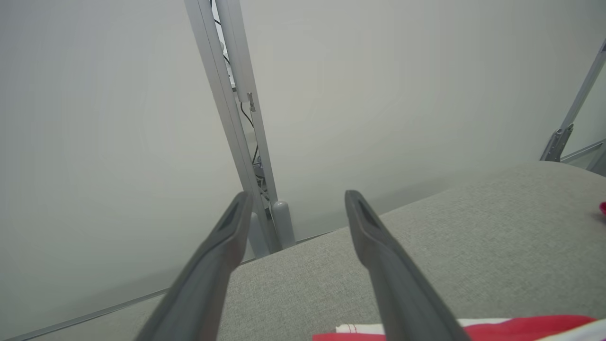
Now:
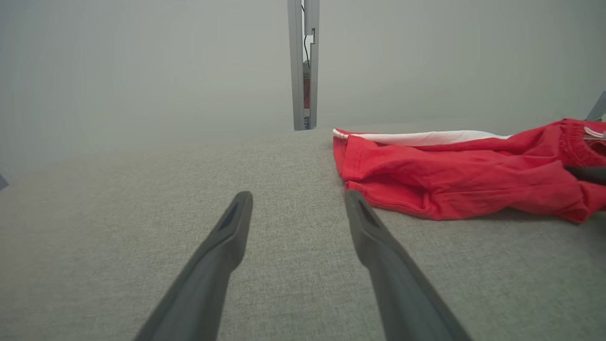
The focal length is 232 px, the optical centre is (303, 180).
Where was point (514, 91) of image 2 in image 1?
[486, 115]
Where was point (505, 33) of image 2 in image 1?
[471, 59]
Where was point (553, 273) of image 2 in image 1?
out of view
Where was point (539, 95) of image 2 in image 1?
[509, 114]
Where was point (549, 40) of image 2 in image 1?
[516, 56]
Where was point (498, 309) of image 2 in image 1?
out of view
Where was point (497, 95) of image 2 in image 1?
[470, 123]
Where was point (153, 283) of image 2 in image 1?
out of view
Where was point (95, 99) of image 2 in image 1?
out of view
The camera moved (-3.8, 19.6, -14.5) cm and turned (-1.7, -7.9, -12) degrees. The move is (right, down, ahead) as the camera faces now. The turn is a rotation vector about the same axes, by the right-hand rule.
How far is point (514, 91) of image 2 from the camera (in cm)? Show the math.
In image 1: (486, 115)
Lens distortion: too large to triangulate
Depth ~ 69.0 cm
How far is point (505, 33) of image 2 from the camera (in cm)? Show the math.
In image 1: (471, 59)
Lens distortion: too large to triangulate
Depth ~ 59.4 cm
